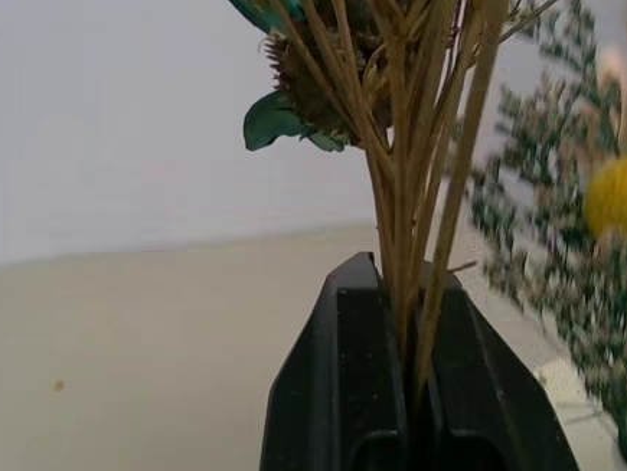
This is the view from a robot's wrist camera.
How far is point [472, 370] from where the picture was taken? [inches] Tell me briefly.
2.6 in from the camera.
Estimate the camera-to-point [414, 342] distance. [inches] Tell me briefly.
Roughly 2.8 in.
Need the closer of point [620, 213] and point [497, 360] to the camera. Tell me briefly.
That would be point [497, 360].
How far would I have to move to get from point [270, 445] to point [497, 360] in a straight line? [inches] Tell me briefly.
I get 1.1 in.
